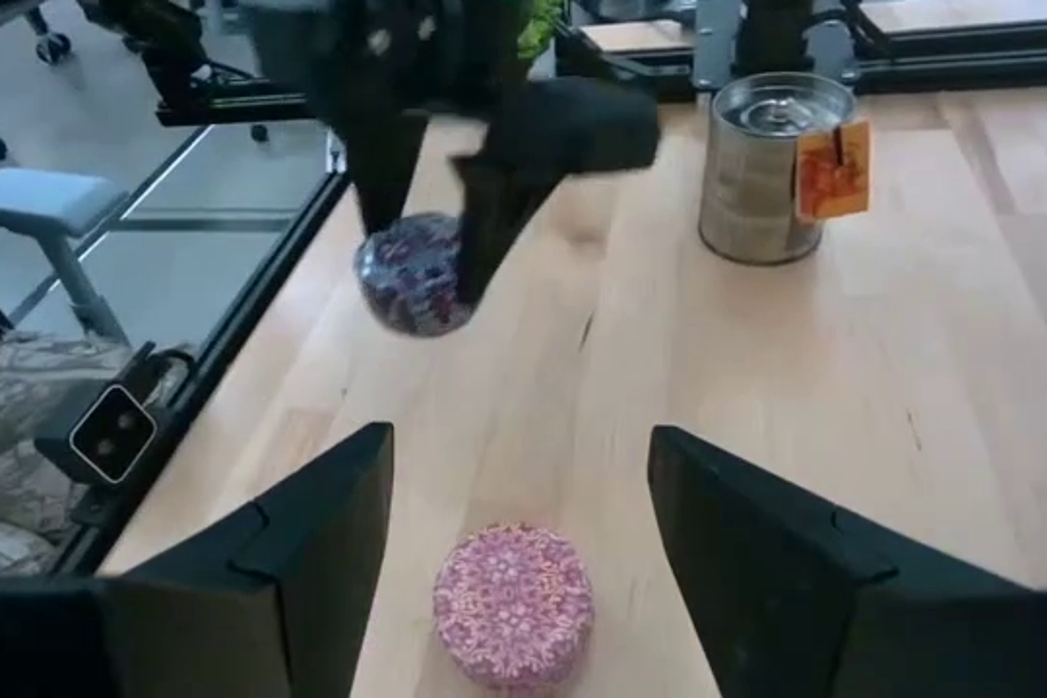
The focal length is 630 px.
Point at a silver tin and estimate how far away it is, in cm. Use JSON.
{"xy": [774, 105], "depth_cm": 35.4}
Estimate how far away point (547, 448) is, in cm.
32.8
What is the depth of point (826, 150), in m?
0.33
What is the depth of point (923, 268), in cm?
36.8
